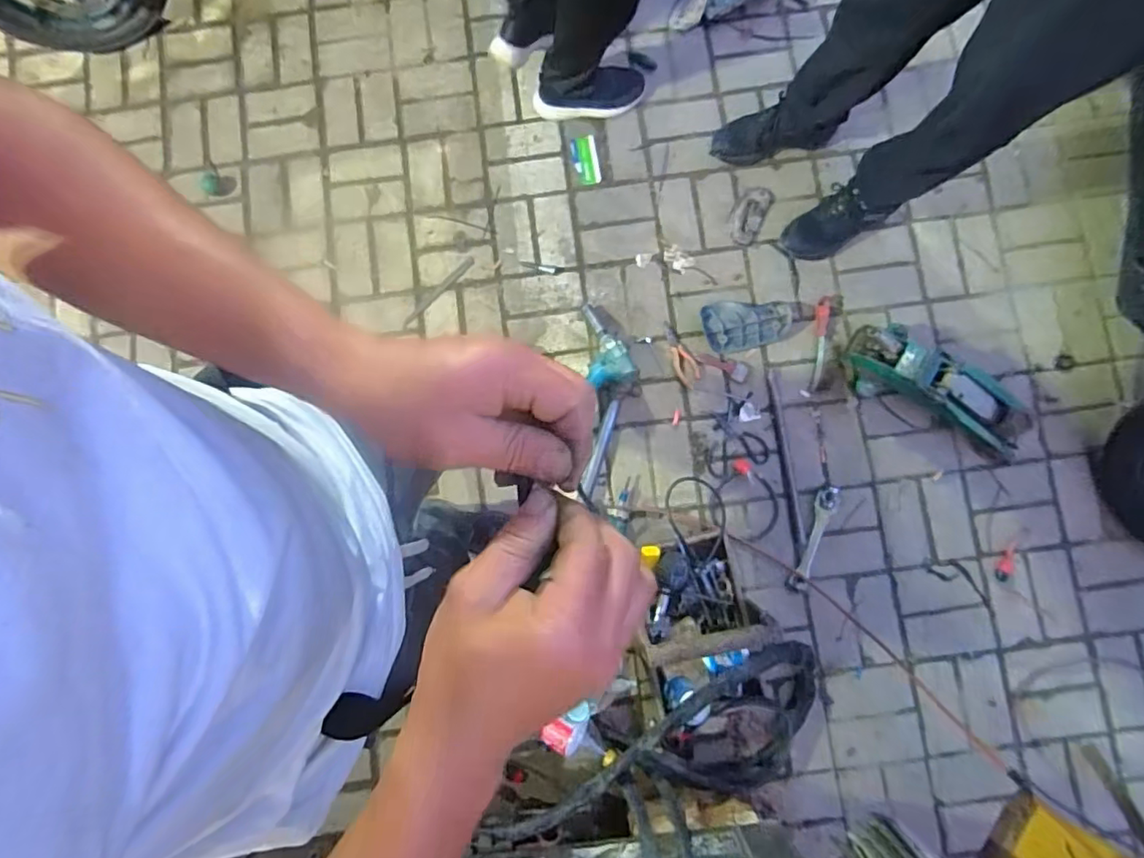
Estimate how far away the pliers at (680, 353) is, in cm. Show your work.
Edge pixels: (666, 330), (701, 377)
Real size across the view ≈ 13.5 cm
Size in pixels = sqrt((701 - 666)^2 + (377 - 330)^2) = 59 px
Focal length ≈ 560 px
Distance from the camera = focal length * real size / size in pixels = 560 * 13.5 / 59 = 128.1 cm
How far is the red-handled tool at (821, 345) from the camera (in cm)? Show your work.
Edge pixels: (824, 296), (816, 392)
Real size across the view ≈ 21.8 cm
Size in pixels = sqrt((824 - 816)^2 + (392 - 296)^2) = 96 px
Distance from the camera = focal length * real size / size in pixels = 560 * 21.8 / 96 = 127.2 cm
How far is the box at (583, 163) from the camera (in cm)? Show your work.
Edge pixels: (580, 136), (590, 186)
Real size across the view ≈ 12.3 cm
Size in pixels = sqrt((590 - 580)^2 + (186 - 136)^2) = 51 px
Distance from the camera = focal length * real size / size in pixels = 560 * 12.3 / 51 = 135.1 cm
